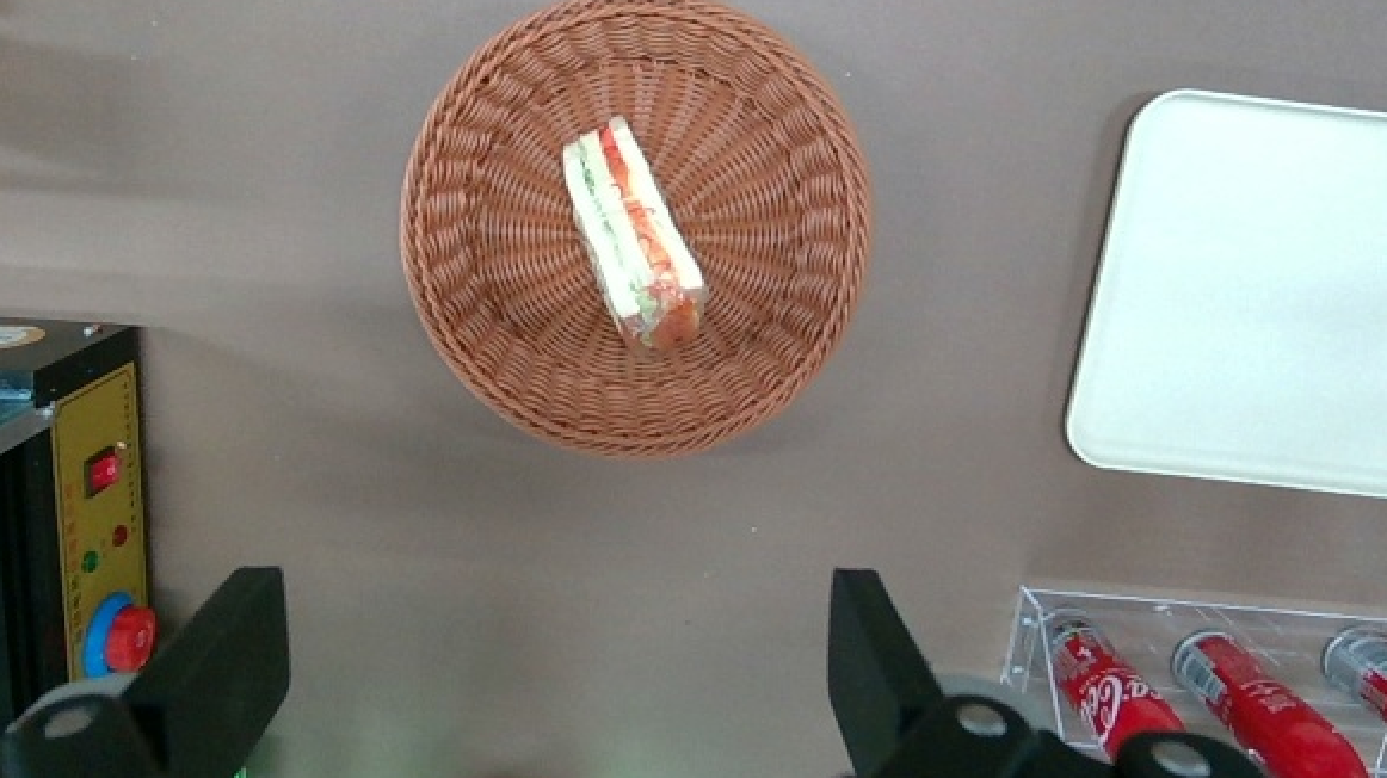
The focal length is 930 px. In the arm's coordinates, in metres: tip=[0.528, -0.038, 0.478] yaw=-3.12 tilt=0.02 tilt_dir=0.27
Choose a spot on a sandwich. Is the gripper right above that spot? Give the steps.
Sandwich: at (629, 230)
Spot straight below the gripper: (621, 267)
Gap right in the image ≈ 0.004 m
Gap up in the image ≈ 0.020 m
Image right, in the arm's axes = (cos(yaw), sin(yaw)) = (cos(-3.12), sin(-3.12)) = (-1.000, -0.022)
Image up, in the arm's axes = (-sin(yaw), cos(yaw)) = (0.022, -1.000)
Move = gap right * image right + gap up * image up = 0.004 * (-1.000, -0.022) + 0.020 * (0.022, -1.000) = (-0.004, -0.020) m
New position = tip + move = (0.528, -0.038) + (-0.004, -0.020) = (0.524, -0.058) m
Distance to move = sqrt((-0.004)^2 + (-0.020)^2) = 0.02040 m
Lined up (within 0.02 m)? 0.02040 >= 0.02, so no
